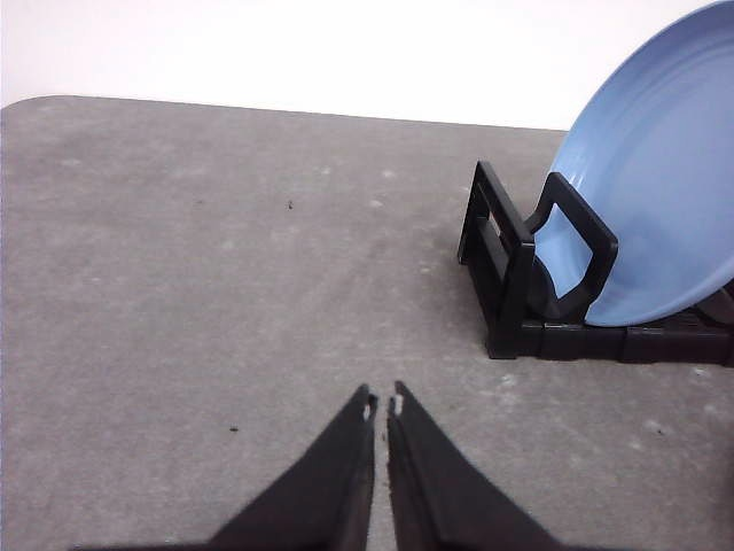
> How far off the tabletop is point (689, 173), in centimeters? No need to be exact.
10
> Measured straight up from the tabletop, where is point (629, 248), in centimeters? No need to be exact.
5
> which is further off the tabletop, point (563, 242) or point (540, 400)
point (563, 242)
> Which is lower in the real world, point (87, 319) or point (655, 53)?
point (87, 319)
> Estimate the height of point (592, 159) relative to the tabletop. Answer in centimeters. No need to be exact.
8
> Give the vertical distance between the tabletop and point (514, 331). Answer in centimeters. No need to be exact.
2
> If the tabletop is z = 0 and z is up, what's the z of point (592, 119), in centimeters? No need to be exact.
10
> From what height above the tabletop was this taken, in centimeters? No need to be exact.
21
